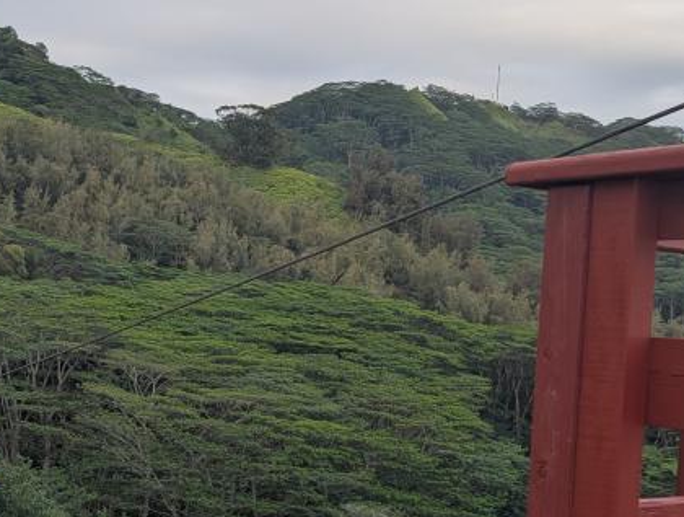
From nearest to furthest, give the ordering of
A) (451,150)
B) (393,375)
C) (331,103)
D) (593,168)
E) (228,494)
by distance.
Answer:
(593,168), (228,494), (393,375), (451,150), (331,103)

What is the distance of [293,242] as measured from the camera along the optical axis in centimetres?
2295

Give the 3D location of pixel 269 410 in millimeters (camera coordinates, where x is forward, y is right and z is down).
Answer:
(15670, -1049, 2189)

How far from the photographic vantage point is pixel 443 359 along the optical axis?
18.0 m

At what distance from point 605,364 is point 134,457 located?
13.9 m

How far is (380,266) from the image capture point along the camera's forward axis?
76.9ft

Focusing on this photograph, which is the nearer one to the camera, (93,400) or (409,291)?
(93,400)

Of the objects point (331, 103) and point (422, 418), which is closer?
point (422, 418)

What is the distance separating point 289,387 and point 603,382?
15.0 metres

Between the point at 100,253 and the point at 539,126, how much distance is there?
22.4 meters

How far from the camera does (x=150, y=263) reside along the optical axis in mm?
20368

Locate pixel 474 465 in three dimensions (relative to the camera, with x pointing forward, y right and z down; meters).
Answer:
(15.06, 1.84, 2.87)

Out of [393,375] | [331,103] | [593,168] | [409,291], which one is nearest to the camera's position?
[593,168]

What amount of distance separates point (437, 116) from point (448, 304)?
1718 centimetres

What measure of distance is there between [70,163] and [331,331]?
28.5 ft

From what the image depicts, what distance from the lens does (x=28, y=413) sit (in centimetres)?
1569

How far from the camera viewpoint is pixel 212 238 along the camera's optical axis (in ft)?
70.3

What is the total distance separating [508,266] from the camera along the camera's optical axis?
2528cm

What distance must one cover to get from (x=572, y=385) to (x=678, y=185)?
31cm

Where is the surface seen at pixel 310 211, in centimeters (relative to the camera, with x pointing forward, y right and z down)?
(2463, -72, -101)

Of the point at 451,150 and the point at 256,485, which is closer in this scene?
the point at 256,485

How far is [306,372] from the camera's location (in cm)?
1712

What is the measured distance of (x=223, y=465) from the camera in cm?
1470
